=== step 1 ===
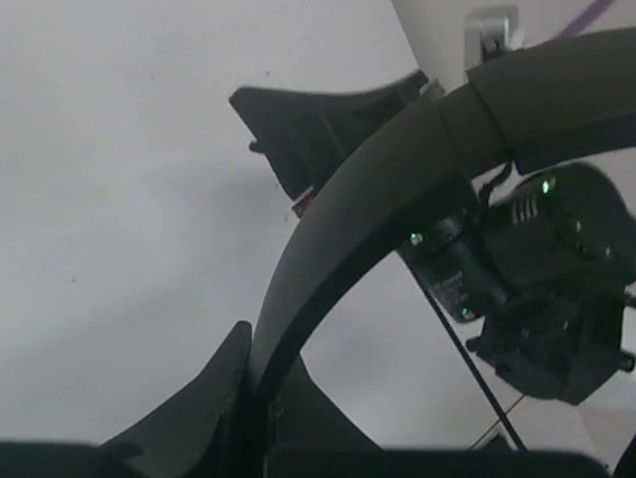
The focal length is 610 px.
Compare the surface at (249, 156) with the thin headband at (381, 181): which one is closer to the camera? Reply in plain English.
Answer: Between the surface at (249, 156) and the thin headband at (381, 181), the one that comes first in depth is the thin headband at (381, 181).
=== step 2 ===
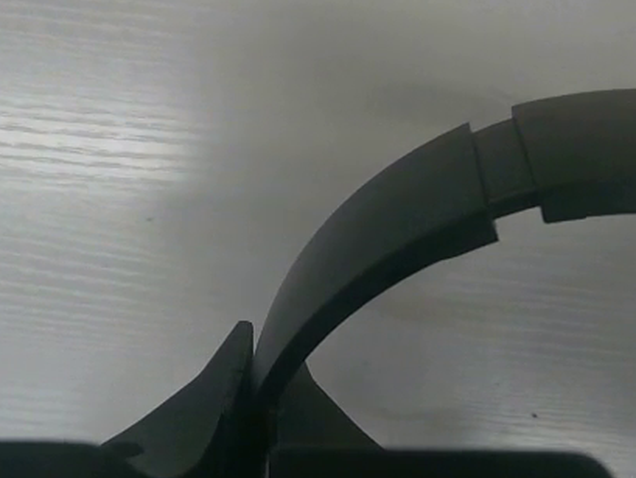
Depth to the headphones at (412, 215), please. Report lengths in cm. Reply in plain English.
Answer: The distance from the camera to the headphones at (412, 215) comes out to 8.0 centimeters.
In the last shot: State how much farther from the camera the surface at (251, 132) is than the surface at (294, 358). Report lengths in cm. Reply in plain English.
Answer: The difference in camera distance, the surface at (251, 132) minus the surface at (294, 358), is 13.0 centimeters.
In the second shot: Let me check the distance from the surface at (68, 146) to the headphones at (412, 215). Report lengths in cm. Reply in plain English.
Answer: The real-world distance between the surface at (68, 146) and the headphones at (412, 215) is approximately 17.0 centimeters.
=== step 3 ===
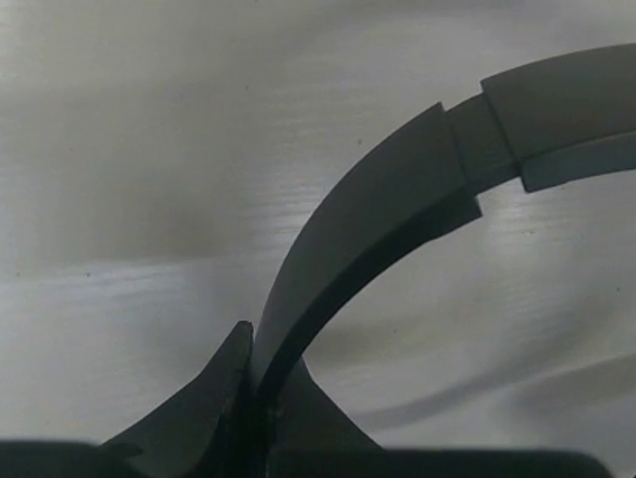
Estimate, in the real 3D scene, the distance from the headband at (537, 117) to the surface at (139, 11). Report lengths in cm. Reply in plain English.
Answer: Straight-line distance, the headband at (537, 117) to the surface at (139, 11): 9.2 centimeters.
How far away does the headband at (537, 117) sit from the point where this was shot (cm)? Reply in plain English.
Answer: The headband at (537, 117) has a depth from the camera of 7.8 centimeters.
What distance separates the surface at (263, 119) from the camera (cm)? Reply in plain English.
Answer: Judging by eye, the surface at (263, 119) is 15.4 centimeters from the camera.
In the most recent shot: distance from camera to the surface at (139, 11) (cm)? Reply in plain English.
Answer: The camera sees the surface at (139, 11) at a depth of 13.3 centimeters.
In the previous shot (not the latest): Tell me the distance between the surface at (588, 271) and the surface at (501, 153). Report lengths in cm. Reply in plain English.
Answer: The direct distance between the surface at (588, 271) and the surface at (501, 153) works out to 19.8 centimeters.
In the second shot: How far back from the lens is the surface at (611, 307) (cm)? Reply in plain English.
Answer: From where the picture was taken, the surface at (611, 307) is about 25.8 centimeters away.
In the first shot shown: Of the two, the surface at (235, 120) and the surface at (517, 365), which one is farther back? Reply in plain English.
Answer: Ranking the surface at (235, 120) and the surface at (517, 365) by depth, the farther comes out as the surface at (235, 120).
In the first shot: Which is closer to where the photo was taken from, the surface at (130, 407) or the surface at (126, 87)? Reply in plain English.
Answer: Comparing the surface at (130, 407) with the surface at (126, 87), the nearer to the camera is the surface at (130, 407).
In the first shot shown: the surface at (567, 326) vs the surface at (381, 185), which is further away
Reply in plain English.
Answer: For the surface at (567, 326) versus the surface at (381, 185), the deeper object is the surface at (567, 326).
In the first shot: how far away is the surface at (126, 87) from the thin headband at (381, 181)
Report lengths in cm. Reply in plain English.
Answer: The thin headband at (381, 181) and the surface at (126, 87) are 53.7 centimeters apart.
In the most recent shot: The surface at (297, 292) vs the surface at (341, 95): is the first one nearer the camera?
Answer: yep
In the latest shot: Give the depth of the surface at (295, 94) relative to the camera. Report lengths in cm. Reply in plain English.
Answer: In camera coordinates, the surface at (295, 94) has a depth of 15.4 centimeters.
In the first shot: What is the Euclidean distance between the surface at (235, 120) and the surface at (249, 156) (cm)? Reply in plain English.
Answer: In the real scene, the surface at (235, 120) and the surface at (249, 156) are separated by 4.0 centimeters, point to point.
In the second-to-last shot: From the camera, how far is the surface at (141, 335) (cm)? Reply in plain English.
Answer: The surface at (141, 335) sits 23.0 centimeters from the camera.
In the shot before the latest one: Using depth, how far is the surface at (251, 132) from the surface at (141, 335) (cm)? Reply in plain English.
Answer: The Euclidean distance from the surface at (251, 132) to the surface at (141, 335) measures 8.8 centimeters.
